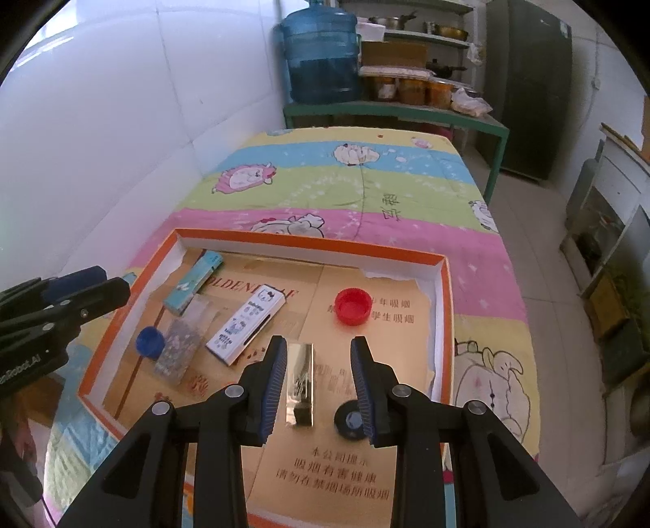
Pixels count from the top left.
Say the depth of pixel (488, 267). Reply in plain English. 230 mm.
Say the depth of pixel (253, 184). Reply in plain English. 377 mm.
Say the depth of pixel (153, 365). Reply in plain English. 187 mm.
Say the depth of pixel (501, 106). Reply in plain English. 1045 mm.
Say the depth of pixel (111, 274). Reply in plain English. 268 mm.
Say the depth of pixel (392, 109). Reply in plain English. 667 mm.
